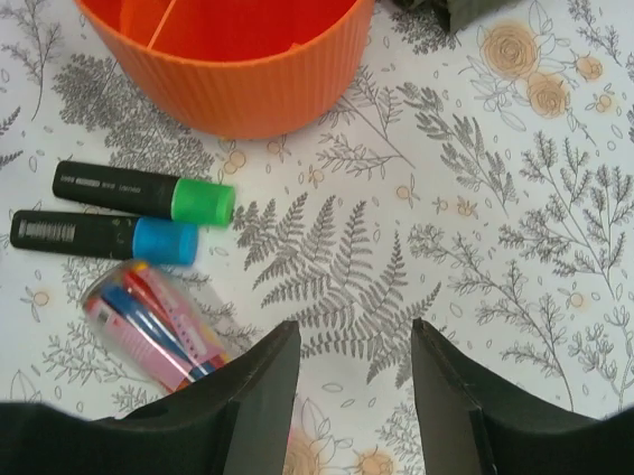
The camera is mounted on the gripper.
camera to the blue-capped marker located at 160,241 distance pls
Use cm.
Close to 25.7 centimetres.

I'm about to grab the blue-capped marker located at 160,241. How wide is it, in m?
0.025 metres wide.

